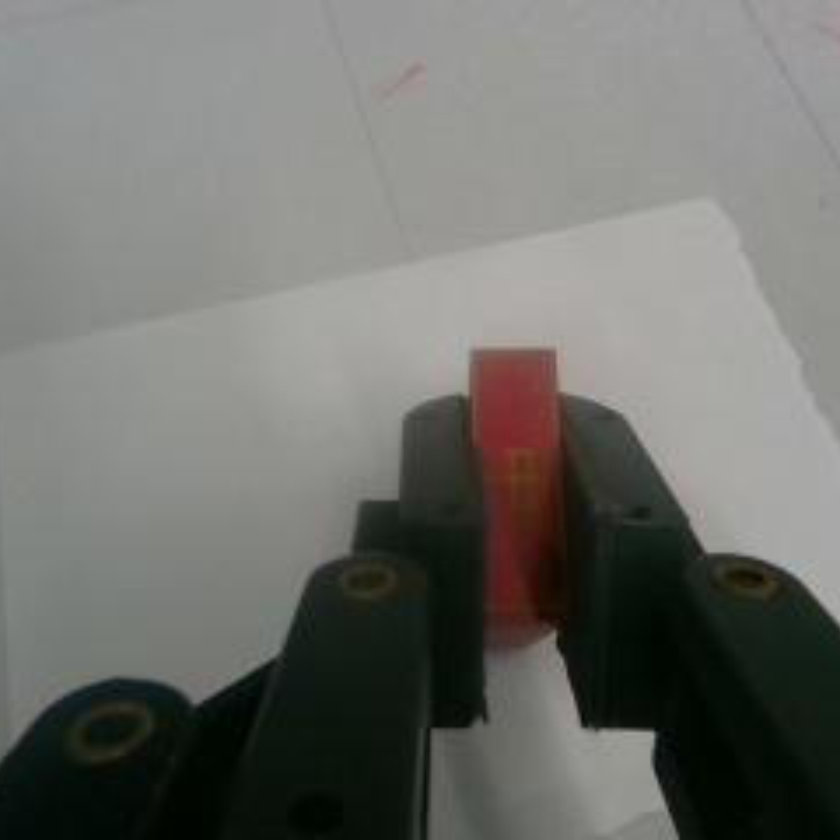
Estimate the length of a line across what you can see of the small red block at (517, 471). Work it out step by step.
Real size: about 3.7 cm
Edges: (513, 350), (523, 640)
Size in the image = sqrt((523 - 513)^2 + (640 - 350)^2) = 290 px
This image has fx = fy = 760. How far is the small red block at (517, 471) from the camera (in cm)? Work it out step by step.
Distance from the camera = focal length * real size / size in the image = 760 * 3.7 / 290 = 9.7 cm
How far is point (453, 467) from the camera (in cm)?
8.7
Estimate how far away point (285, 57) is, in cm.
16.6
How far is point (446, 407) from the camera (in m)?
0.108
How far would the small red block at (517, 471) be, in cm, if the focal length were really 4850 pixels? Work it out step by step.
Distance from the camera = focal length * real size / size in the image = 4850 * 3.7 / 290 = 61.9 cm
